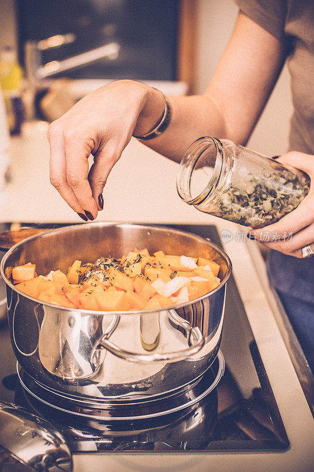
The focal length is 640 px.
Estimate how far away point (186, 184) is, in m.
0.701
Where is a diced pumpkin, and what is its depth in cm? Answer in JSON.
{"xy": [112, 301], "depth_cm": 57.2}
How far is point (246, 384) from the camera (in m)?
0.611
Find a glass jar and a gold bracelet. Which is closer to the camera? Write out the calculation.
Glass jar: pixel (239, 183), depth ≈ 64.5 cm
Gold bracelet: pixel (160, 124), depth ≈ 75.9 cm
Compare the depths: 64.5 < 75.9
Answer: glass jar
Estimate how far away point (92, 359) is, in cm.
53.9
